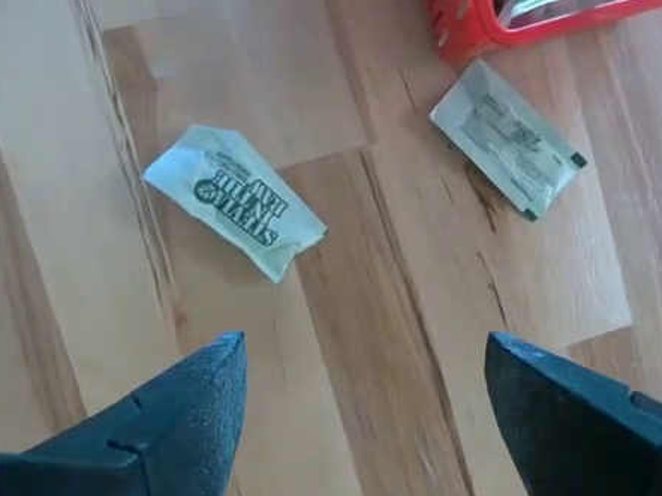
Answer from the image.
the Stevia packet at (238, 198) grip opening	1.2 in
